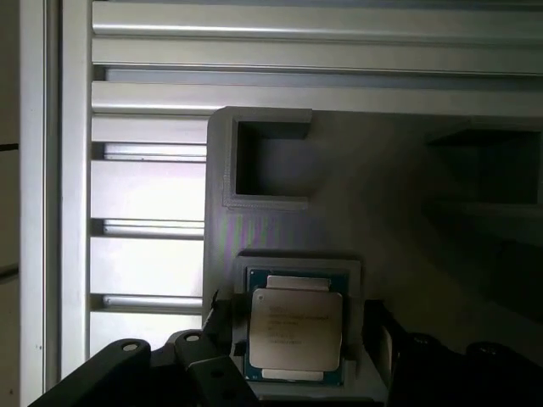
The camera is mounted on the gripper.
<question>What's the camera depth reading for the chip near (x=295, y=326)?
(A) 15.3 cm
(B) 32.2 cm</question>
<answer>(A)</answer>
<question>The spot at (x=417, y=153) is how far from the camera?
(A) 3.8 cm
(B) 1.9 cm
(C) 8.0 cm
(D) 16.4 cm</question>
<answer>(D)</answer>
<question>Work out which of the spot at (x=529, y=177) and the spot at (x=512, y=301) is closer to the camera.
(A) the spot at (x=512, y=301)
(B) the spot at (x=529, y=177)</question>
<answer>(B)</answer>
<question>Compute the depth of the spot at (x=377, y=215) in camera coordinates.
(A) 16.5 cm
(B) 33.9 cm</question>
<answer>(A)</answer>
